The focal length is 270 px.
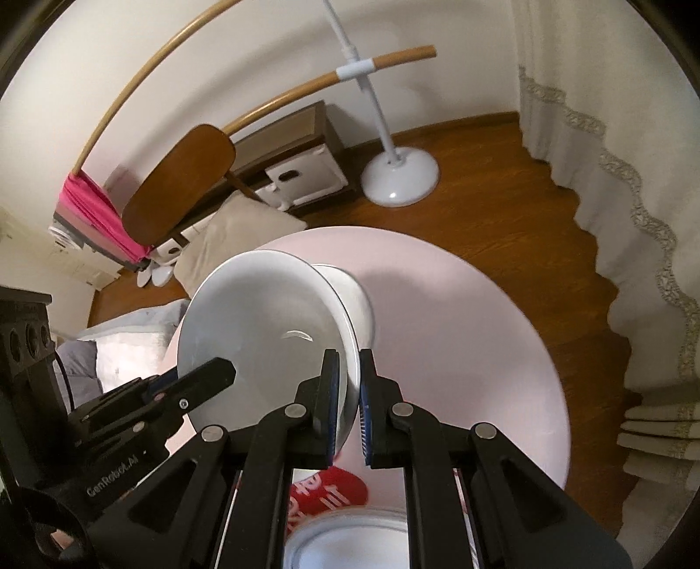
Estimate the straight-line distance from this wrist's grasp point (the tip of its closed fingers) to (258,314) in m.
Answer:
0.059

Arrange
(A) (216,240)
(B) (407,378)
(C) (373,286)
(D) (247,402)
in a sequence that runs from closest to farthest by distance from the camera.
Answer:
(D) (247,402) → (B) (407,378) → (C) (373,286) → (A) (216,240)

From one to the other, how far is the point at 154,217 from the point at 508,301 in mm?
942

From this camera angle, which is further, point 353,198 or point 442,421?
point 353,198

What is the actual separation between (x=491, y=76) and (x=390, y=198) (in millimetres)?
900

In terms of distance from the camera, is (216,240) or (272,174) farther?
(272,174)

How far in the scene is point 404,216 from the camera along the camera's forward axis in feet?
3.818

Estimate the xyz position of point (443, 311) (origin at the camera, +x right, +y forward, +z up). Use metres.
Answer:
(0.096, 0.252, -0.025)

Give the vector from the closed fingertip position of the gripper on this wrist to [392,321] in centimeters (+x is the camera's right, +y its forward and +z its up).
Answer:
(4.6, 14.1, 0.1)

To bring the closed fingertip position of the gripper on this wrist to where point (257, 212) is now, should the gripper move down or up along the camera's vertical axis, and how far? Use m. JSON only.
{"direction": "up", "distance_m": 0.281}

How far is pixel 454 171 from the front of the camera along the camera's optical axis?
1.151m

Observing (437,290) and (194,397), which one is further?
(437,290)

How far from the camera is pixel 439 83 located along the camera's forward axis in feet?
3.325

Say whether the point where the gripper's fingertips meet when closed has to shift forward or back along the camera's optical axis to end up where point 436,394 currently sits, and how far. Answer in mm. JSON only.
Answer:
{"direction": "forward", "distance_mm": 95}

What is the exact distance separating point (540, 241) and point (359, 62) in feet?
3.089

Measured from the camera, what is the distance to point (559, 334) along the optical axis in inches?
27.86

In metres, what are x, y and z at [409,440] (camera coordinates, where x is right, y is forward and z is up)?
(0.018, 0.066, -0.044)

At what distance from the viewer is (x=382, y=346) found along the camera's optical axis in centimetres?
26.4

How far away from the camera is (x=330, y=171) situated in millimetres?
1149

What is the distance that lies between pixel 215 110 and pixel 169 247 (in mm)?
914

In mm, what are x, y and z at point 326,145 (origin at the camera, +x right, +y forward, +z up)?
(-79, 1014, 586)

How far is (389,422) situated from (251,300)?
0.339 feet

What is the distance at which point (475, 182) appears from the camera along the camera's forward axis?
1.081m

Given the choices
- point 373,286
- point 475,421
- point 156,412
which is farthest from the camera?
point 373,286

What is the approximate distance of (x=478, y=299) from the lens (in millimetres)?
240

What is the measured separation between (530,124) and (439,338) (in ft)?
4.002

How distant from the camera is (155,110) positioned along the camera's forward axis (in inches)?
36.36
